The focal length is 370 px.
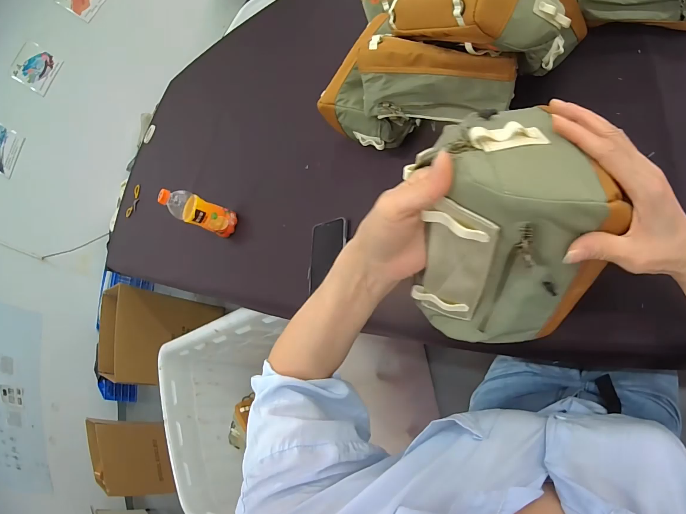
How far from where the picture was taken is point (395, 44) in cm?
39.4

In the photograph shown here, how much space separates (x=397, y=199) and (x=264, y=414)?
236mm

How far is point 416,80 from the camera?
1.326 ft

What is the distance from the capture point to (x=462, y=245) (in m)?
0.26

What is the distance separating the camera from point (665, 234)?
6.96 inches

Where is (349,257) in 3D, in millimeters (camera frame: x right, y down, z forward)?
(5, 0, 300)

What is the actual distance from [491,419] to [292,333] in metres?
0.21

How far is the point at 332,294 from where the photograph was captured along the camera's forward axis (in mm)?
325

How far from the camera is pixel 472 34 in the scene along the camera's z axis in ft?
0.98

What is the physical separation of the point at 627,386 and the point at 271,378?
50.4 cm

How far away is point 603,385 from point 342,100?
595mm

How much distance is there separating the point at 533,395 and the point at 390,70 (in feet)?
1.66

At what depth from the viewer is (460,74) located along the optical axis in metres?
0.38

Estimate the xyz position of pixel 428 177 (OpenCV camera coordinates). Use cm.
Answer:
(5.4, -5.1, 22.5)

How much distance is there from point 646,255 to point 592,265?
2.23 inches

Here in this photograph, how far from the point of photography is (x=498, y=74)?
36.7 centimetres

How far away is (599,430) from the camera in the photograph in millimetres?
220

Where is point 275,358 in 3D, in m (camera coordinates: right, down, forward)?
(-0.076, 0.107, 0.380)
